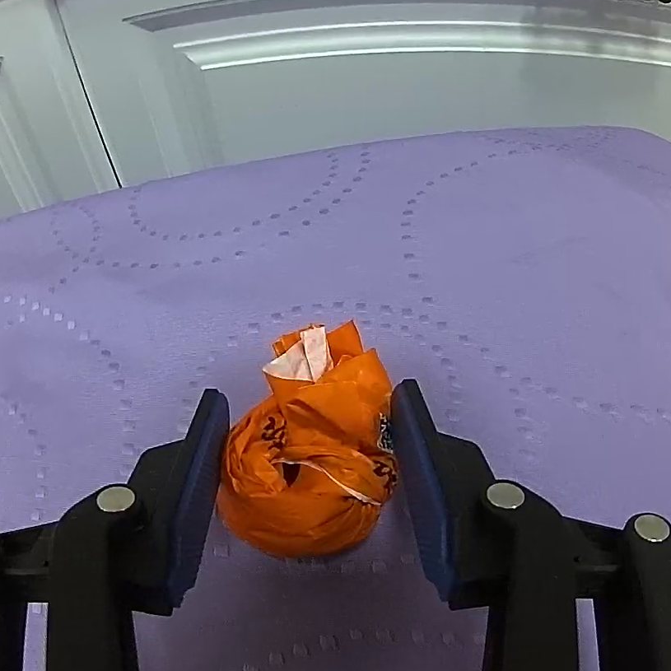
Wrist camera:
### Can the hand, opened 2 centimetres, get around the orange plastic bag? Yes or no?
no

### Which one is more distant from the lens: the orange plastic bag or the purple cloth?
the purple cloth

